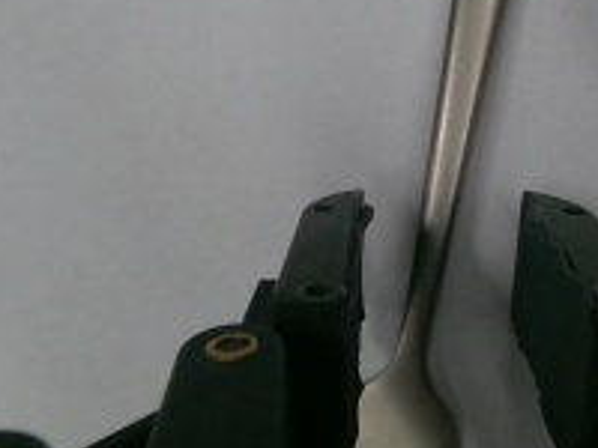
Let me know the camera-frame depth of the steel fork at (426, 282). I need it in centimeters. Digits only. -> 11.1
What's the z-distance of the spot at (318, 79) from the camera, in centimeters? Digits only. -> 11.6
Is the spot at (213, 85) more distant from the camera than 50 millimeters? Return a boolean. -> True
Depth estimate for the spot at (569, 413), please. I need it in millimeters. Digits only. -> 71
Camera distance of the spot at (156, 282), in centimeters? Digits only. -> 12.6
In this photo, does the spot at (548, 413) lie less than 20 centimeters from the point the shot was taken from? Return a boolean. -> True
